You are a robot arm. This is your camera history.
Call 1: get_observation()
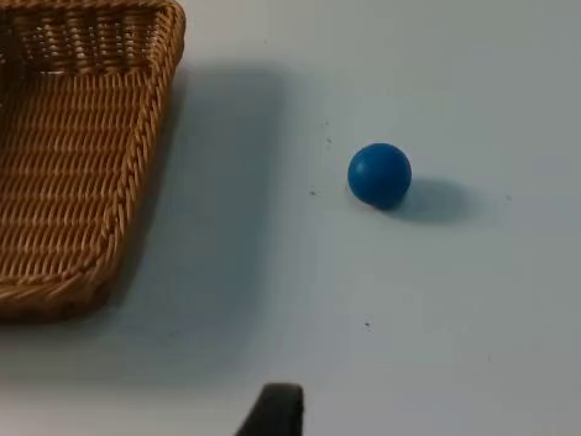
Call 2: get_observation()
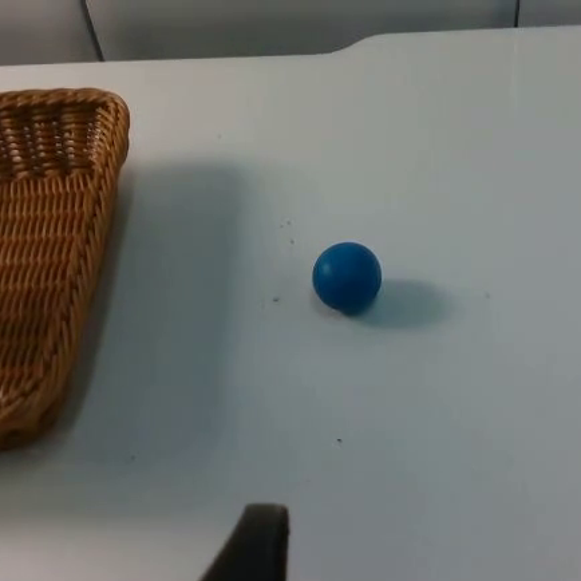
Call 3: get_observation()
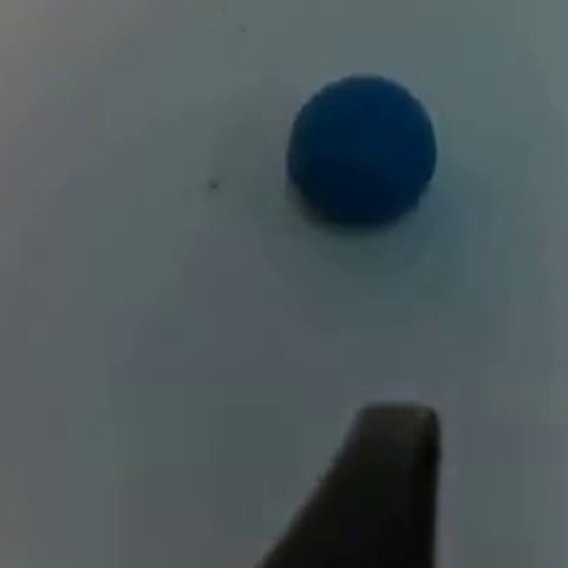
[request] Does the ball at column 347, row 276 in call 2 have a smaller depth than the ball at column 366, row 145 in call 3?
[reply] no
